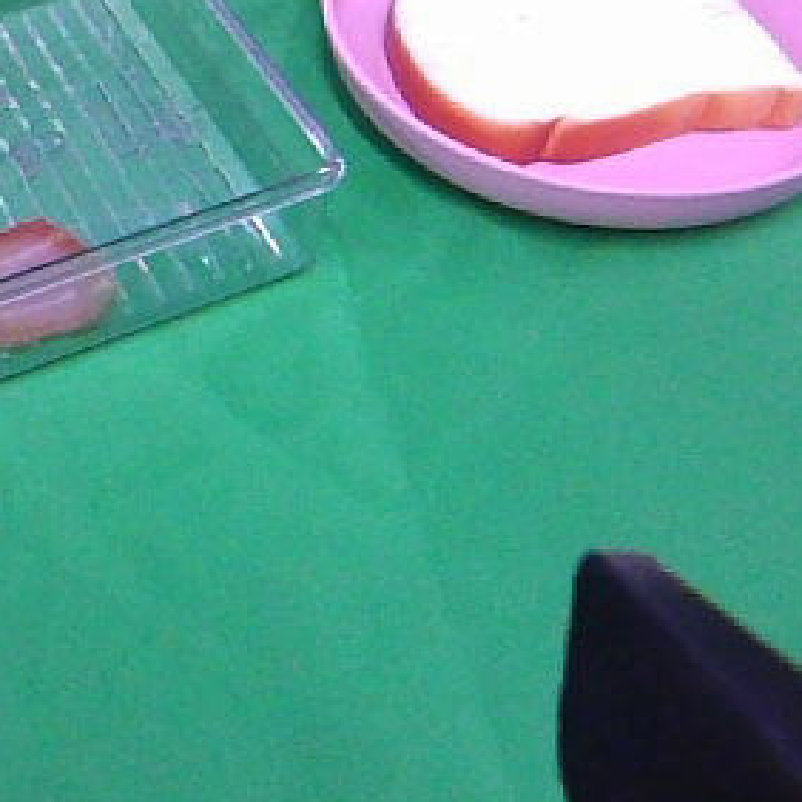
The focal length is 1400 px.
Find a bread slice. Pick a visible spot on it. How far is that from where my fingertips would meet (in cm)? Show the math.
Where the fingertips would meet: pixel (195, 658), depth ~ 12.1 cm
Bread slice: pixel (595, 41), depth ~ 50.8 cm
Forward = object depth - fingertip depth = 50.8 - 12.1 = 38.7 cm
Right of the fingertips ~ 14.4 cm
Down from the fingertips ~ -12.1 cm
Straight-line distance = sqrt(forward**2 + right**2 + down**2) = sqrt(38.7**2 + 14.4**2 + (-12.1)**2) = 43.0 cm
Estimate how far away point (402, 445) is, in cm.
42.7
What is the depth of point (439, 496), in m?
0.415
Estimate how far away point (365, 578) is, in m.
0.398
